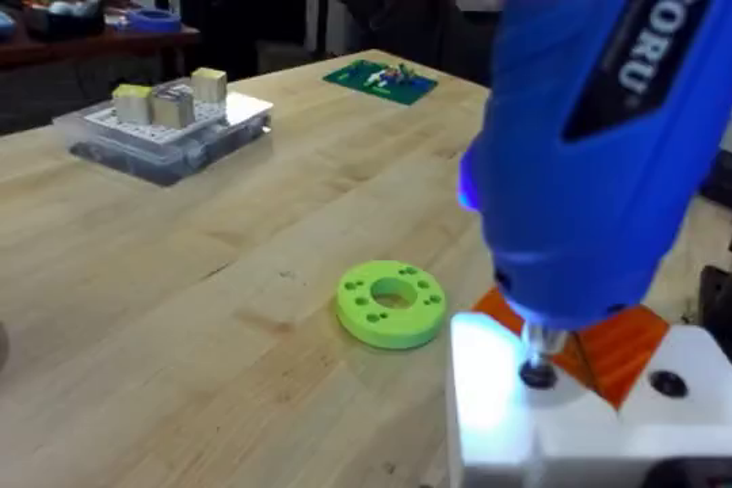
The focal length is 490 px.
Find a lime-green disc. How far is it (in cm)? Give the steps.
Pixel: (389, 293)
Endpoints: (336, 305), (445, 305)
Size in pixels = 445 − 336 = 109 px
Physical size ≈ 8.6 cm
Distance from the camera = focal length × physical size ÷ size in pixels = 490 × 8.6 ÷ 109 = 38.7 cm
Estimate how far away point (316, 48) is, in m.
2.551
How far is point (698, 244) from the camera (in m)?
0.615
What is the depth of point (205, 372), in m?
0.327
